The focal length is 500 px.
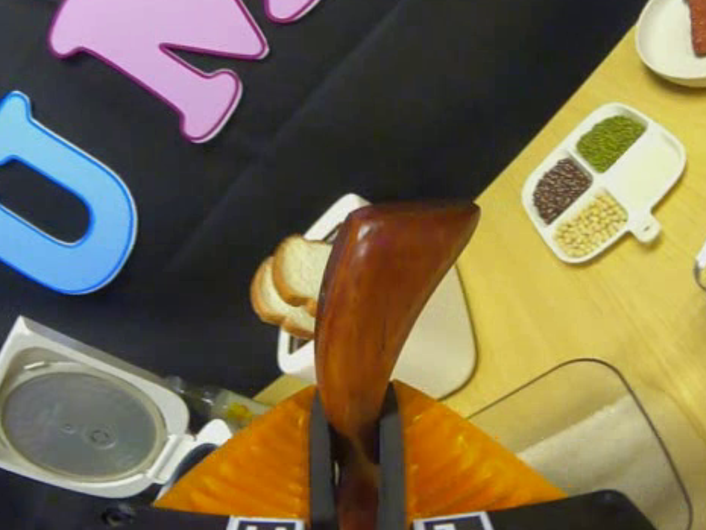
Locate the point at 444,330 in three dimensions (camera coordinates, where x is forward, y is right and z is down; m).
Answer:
(0.431, 0.081, 0.069)

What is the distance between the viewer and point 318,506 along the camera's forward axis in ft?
0.296

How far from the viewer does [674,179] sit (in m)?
0.341

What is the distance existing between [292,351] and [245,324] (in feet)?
1.346

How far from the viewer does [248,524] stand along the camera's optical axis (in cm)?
7.8

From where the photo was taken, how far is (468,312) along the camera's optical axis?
474mm

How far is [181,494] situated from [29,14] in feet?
2.372

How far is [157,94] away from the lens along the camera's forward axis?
58.4 centimetres

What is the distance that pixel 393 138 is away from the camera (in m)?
0.649

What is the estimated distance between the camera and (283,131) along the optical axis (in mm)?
631

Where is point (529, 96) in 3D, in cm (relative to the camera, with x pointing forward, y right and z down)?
(62.0, 25.4, -26.1)

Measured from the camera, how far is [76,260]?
0.723m

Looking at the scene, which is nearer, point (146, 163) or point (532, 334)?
point (532, 334)

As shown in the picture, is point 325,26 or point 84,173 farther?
point 84,173

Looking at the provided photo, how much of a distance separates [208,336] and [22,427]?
0.443 m

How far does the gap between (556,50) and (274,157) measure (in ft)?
1.442

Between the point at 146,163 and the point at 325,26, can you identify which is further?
the point at 146,163
